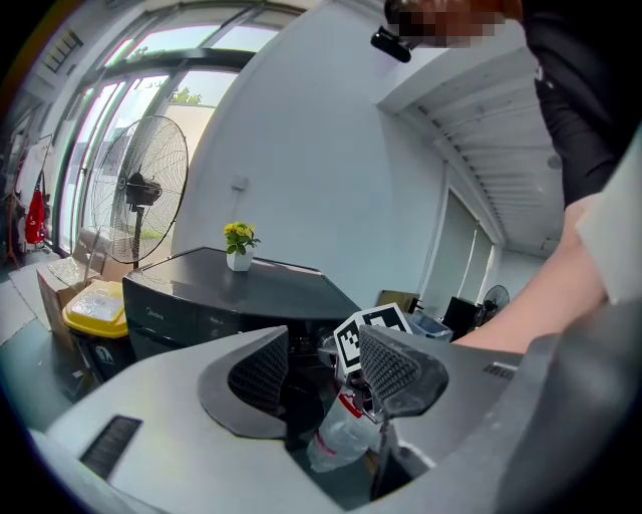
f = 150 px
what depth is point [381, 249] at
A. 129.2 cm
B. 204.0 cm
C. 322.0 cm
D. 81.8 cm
A. 129.2 cm
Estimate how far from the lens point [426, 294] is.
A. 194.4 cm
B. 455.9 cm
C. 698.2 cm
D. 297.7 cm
A. 194.4 cm
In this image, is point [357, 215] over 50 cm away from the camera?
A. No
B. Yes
B. Yes
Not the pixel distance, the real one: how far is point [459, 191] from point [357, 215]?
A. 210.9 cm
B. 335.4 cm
A. 210.9 cm
